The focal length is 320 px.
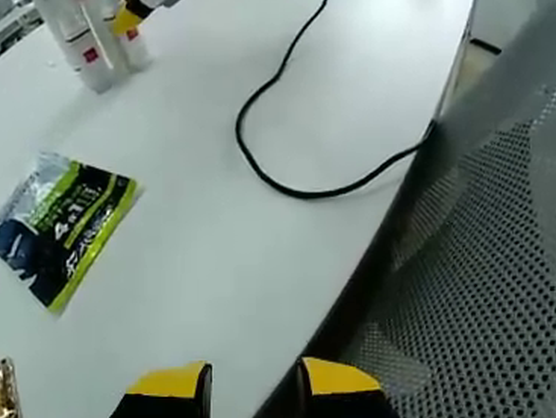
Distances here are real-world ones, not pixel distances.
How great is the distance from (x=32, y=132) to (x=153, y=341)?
32.6 cm

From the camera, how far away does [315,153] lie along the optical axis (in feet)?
0.759

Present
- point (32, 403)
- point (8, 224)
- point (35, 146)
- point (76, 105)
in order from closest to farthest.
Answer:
point (32, 403) → point (8, 224) → point (35, 146) → point (76, 105)

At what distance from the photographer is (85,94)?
0.331 metres

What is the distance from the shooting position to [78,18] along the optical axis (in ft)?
0.836

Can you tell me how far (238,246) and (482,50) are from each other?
2.436 metres

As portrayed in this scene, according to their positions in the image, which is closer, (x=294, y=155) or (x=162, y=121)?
(x=294, y=155)

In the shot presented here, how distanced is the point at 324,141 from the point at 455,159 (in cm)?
9.8

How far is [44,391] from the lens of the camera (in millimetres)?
141

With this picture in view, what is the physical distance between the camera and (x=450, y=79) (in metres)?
0.291

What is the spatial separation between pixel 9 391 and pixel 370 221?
0.913 feet

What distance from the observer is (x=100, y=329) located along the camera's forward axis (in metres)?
0.166

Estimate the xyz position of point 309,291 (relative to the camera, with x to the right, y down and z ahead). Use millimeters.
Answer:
(18, 46, 173)

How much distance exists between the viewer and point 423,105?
0.840 ft

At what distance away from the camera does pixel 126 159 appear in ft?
0.817

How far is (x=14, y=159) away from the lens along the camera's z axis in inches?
11.02

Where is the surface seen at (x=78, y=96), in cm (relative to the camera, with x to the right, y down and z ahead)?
(-25.3, -14.8, 33.4)

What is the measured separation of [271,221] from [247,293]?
4.8 cm

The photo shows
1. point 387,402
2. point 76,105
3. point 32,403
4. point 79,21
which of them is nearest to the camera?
point 387,402

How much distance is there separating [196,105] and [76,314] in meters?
0.207

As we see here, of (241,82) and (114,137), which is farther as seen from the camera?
(241,82)

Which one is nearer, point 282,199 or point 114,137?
point 282,199

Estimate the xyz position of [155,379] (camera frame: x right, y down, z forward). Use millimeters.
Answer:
(-39, 55, 88)
